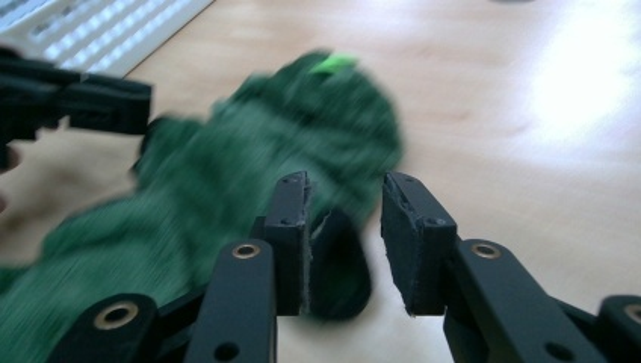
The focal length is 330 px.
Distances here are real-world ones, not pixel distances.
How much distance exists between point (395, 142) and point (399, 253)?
0.122 metres

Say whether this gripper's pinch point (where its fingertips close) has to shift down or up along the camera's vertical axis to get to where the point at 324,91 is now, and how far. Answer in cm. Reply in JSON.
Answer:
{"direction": "up", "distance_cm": 6.2}

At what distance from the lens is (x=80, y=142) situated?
28.3 centimetres

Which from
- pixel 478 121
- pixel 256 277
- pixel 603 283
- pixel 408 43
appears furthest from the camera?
pixel 408 43

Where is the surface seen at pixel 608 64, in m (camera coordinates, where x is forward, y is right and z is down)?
(0.205, 0.181, -0.073)

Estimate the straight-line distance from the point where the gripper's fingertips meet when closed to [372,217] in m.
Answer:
0.069

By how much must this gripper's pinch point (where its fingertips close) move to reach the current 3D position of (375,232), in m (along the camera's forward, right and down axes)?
(0.059, 0.020, 0.020)

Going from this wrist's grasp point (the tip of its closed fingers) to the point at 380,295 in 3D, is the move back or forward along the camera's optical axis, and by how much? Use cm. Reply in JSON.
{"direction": "forward", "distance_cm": 3.9}

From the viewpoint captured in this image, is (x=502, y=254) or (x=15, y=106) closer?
(x=502, y=254)

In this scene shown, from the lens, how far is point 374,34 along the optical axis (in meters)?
0.282

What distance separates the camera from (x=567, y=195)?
160 mm

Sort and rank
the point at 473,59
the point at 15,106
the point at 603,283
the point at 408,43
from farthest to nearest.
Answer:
the point at 408,43 → the point at 473,59 → the point at 15,106 → the point at 603,283

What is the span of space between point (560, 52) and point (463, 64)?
61 mm

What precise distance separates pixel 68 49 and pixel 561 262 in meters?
0.385

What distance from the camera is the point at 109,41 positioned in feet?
1.019

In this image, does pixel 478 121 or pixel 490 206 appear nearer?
pixel 490 206

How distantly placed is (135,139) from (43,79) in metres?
0.078

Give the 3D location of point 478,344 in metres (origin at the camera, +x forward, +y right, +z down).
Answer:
(0.060, 0.029, 0.030)

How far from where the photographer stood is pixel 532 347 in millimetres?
45

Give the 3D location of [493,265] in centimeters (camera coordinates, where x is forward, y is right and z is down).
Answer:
(6.3, 3.4, 1.6)

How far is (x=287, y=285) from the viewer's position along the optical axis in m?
0.073

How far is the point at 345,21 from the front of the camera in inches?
11.97

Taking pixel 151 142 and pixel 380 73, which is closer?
pixel 151 142

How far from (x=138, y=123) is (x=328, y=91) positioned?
11.6 cm

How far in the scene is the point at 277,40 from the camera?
1.023 feet

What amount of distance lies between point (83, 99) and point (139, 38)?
19.4 cm

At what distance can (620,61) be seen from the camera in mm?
204
